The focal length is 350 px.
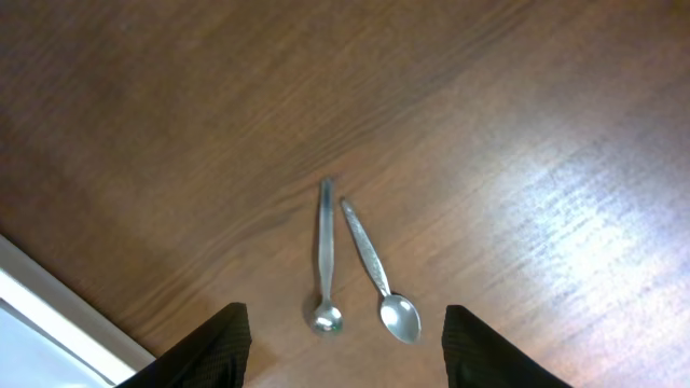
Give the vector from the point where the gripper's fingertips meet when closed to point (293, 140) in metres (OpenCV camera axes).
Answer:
(-0.035, -0.073, 0.161)

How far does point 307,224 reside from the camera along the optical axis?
0.894 ft

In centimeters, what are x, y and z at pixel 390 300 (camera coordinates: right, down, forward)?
(4.0, 8.8, 28.5)

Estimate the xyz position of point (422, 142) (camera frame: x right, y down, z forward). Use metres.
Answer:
(0.059, -0.037, 0.256)

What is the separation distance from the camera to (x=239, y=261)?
28.1 centimetres

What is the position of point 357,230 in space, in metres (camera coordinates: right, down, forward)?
(0.012, 0.029, 0.272)

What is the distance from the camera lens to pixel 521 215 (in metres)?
0.270

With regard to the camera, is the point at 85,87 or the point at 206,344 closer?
the point at 206,344

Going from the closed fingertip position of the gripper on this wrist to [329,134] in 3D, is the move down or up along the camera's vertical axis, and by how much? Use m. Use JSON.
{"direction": "up", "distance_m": 0.077}

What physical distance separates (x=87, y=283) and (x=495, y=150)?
0.342 meters

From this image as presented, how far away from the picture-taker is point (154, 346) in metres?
0.302

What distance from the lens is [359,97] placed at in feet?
0.815

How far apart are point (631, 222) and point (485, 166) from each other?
0.419 feet

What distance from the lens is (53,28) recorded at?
238 mm

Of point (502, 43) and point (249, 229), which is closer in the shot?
point (502, 43)

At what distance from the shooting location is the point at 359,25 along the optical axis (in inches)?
9.32

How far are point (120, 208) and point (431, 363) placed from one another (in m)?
0.288

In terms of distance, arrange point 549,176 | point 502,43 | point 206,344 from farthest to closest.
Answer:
point 549,176
point 502,43
point 206,344

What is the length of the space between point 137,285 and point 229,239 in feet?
0.293

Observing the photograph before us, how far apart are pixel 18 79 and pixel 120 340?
0.698 ft

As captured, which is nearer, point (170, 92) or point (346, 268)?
point (170, 92)

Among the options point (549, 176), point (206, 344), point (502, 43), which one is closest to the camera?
point (206, 344)

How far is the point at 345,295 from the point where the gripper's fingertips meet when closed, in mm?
200

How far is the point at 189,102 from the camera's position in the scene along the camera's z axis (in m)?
0.250

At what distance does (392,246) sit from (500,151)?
0.353ft

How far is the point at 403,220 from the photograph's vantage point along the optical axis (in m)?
0.271

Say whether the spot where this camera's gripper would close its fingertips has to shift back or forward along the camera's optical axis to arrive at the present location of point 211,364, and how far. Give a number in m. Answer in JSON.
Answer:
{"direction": "back", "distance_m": 0.024}
